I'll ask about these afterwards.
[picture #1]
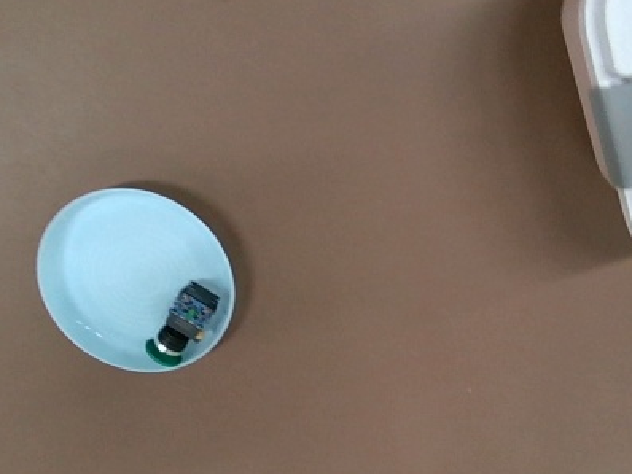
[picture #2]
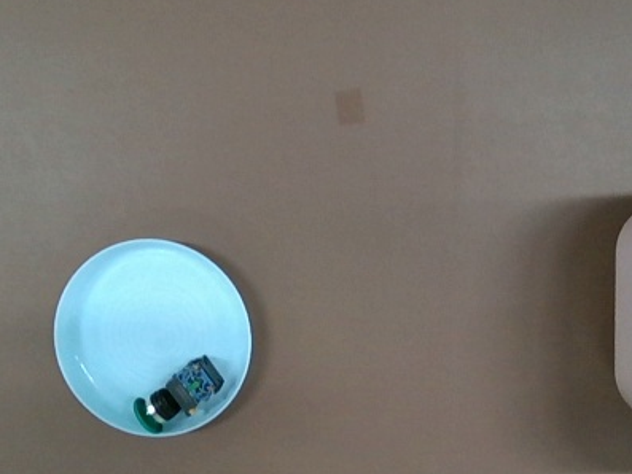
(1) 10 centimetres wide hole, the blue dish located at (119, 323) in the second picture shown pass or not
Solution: No
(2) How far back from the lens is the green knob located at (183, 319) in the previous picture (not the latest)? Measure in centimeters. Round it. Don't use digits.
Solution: Fifty-seven centimetres
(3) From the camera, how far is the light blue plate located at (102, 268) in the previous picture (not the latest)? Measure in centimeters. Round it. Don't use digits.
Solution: Fifty-nine centimetres
